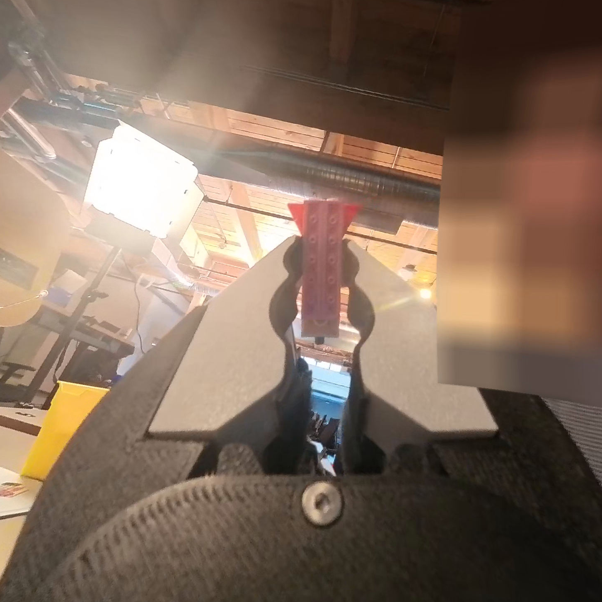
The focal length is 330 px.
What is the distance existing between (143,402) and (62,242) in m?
0.657

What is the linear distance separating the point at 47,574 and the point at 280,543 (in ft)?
0.107

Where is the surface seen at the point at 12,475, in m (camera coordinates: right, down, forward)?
(-0.315, 0.189, 0.415)

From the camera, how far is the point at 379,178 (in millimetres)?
2598

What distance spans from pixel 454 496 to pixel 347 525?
0.056 feet

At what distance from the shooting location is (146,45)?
2.546 m

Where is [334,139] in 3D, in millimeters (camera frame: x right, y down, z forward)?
(318, -1454, 2835)

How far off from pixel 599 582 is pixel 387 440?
36mm

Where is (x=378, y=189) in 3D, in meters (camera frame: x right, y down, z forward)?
(0.647, -0.932, 2.621)

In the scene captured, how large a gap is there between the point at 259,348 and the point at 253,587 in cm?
4.5

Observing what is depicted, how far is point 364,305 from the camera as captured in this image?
3.92 inches

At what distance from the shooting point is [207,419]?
0.070m

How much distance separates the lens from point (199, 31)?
96.85 inches

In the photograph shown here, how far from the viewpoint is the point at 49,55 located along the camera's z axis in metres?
2.647

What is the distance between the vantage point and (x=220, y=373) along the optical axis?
0.257 ft

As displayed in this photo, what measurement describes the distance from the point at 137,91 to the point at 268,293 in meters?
3.596

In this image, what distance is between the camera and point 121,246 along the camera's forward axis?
1014mm

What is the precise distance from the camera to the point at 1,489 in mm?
366
